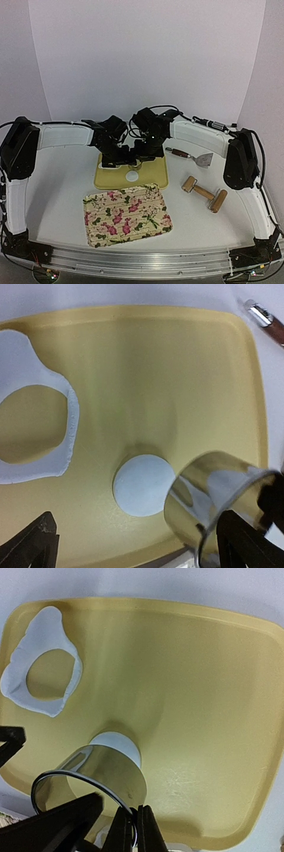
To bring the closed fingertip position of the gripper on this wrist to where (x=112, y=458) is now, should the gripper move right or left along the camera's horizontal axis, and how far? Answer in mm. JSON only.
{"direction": "left", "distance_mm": 22}

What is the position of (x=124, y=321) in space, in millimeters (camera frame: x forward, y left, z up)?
(149, 14, 85)

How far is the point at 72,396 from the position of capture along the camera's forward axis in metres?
0.128

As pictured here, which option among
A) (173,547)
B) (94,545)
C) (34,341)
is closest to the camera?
(34,341)

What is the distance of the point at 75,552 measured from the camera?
0.482ft

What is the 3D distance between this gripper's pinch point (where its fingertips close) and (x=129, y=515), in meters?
0.073

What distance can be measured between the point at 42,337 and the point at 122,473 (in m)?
0.122

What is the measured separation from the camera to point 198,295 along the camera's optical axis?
0.570 ft

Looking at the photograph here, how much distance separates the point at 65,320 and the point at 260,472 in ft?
0.528

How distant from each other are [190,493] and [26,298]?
17.9 centimetres

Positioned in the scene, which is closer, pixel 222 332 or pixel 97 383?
pixel 97 383

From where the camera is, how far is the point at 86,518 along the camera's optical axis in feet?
0.488

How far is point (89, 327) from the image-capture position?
0.140m

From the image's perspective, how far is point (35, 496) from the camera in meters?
0.135

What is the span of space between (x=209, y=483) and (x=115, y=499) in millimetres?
95

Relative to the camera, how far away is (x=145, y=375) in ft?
0.519

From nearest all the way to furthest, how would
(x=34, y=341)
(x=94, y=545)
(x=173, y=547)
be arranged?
1. (x=34, y=341)
2. (x=94, y=545)
3. (x=173, y=547)

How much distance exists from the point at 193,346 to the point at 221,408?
0.064 m

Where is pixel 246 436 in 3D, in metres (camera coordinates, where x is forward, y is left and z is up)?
(0.202, -0.116, -0.012)

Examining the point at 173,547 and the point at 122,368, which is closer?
the point at 122,368

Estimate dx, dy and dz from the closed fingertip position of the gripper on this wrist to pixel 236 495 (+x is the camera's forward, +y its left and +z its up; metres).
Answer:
(-0.025, -0.038, 0.023)

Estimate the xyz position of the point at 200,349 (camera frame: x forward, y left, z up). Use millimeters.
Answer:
(174, -55, 71)

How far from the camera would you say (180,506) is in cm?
8.7

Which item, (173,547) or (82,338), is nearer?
(82,338)

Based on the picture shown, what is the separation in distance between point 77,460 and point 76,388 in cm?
5.3

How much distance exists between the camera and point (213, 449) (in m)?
0.186

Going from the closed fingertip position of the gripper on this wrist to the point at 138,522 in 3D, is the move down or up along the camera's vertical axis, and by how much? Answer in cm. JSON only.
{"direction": "down", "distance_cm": 3.5}
